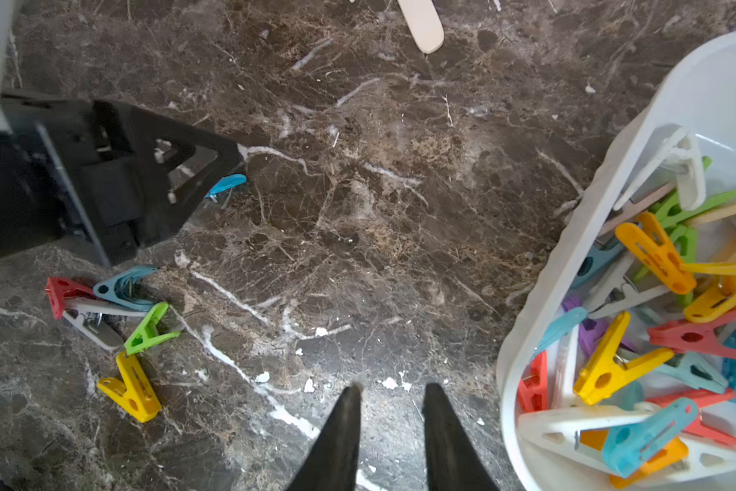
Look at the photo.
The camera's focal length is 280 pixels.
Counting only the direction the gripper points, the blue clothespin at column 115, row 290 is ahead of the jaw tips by 124 mm.
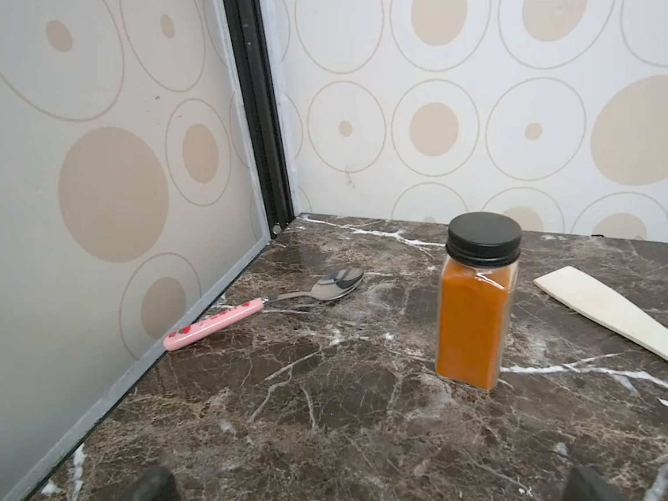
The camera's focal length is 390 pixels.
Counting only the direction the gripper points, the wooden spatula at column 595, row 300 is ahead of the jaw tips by 223 mm.
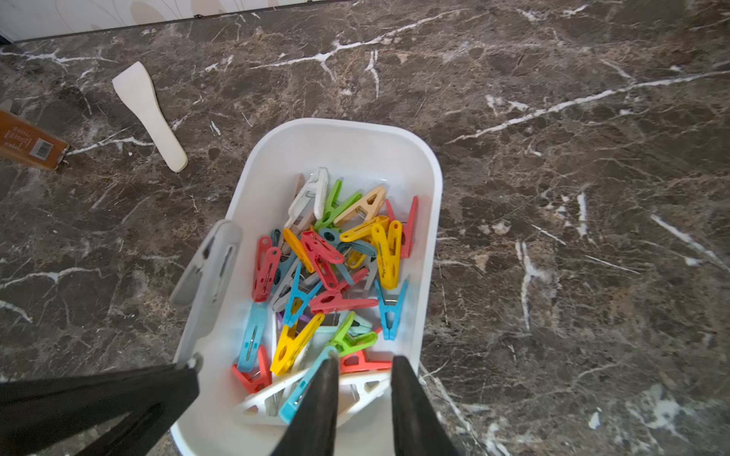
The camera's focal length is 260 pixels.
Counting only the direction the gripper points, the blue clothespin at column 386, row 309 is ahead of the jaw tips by 104 mm.
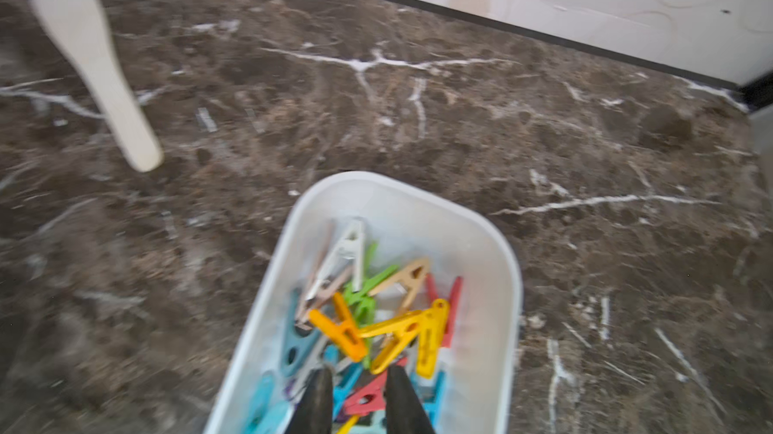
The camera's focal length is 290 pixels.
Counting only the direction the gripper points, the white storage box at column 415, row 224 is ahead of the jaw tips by 150 mm.
